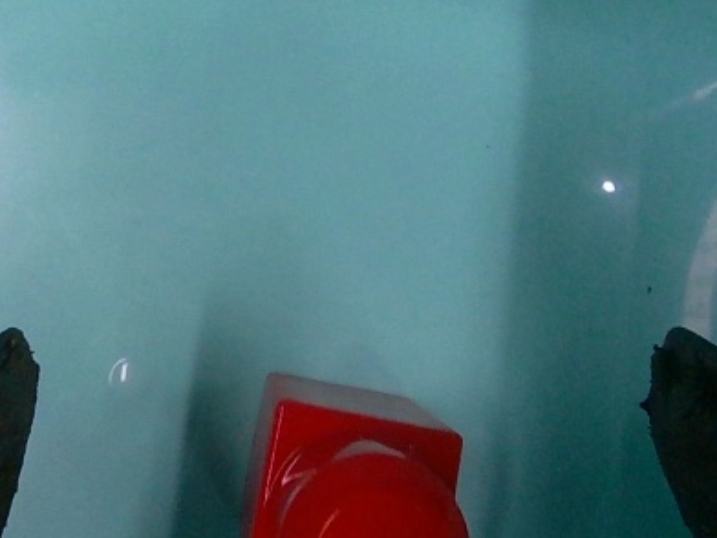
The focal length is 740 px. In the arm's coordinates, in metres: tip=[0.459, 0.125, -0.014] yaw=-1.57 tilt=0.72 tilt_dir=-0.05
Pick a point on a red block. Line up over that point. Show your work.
Red block: at (359, 496)
Where the gripper would land: (301, 325)
Offset right in the picture ≈ 0.004 m
Offset up in the picture ≈ -0.022 m
Picture right, in the arm's axes = (cos(yaw), sin(yaw)) = (cos(-1.57), sin(-1.57)) = (0.001, -1.000)
Picture up, in the arm's axes = (-sin(yaw), cos(yaw)) = (1.000, 0.001)
Move = offset right × picture right + offset up × picture up = 0.004 × (0.001, -1.000) + (-0.022) × (1.000, 0.001) = (-0.022, -0.004) m
New position = tip + move = (0.459, 0.125) + (-0.022, -0.004) = (0.437, 0.121) m
Length of the move = √((-0.022)² + (-0.004)²) = 0.022 m
Lined up already (within 0.02 m)? 0.022 ≥ 0.02, so no
